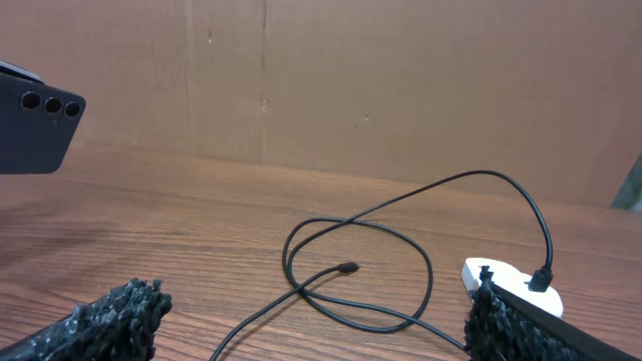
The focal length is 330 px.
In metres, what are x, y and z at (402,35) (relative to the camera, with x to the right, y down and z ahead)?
(0.139, -0.236, 0.532)

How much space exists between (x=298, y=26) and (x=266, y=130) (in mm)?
194

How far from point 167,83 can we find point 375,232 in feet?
1.558

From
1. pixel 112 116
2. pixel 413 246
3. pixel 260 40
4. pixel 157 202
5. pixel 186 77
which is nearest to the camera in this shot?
pixel 413 246

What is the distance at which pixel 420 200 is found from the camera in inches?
21.96

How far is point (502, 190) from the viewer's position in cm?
60.4

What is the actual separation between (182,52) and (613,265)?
74.8 cm

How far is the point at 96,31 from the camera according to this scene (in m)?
0.593

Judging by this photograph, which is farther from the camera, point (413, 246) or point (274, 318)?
point (413, 246)

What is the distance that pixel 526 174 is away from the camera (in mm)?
594

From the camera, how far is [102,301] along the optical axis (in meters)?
0.074

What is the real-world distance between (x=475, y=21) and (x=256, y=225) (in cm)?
46.2

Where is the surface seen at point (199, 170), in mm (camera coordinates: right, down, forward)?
(-217, -15, 595)

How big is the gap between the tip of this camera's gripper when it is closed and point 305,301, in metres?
0.257

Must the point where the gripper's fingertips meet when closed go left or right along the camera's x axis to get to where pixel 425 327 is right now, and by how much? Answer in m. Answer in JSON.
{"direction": "right", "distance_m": 0.104}

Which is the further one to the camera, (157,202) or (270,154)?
(270,154)

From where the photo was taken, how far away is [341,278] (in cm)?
36.9

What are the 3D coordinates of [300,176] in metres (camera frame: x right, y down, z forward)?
(-0.033, -0.004, 0.604)

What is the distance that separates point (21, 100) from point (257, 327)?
0.262 m

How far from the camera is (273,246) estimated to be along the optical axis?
0.414 metres

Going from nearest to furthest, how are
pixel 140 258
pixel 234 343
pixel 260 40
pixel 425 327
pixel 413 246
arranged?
pixel 234 343 → pixel 425 327 → pixel 140 258 → pixel 413 246 → pixel 260 40

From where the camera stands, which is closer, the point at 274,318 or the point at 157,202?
the point at 274,318

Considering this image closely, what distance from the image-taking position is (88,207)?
46.1 cm

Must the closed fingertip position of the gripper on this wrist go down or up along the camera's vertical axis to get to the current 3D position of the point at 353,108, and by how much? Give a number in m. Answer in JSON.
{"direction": "up", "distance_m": 0.162}

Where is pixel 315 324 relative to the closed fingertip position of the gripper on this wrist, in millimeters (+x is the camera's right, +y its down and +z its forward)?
(-2, 104, 215)

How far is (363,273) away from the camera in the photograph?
1.251 feet

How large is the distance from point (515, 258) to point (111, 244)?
1.687ft
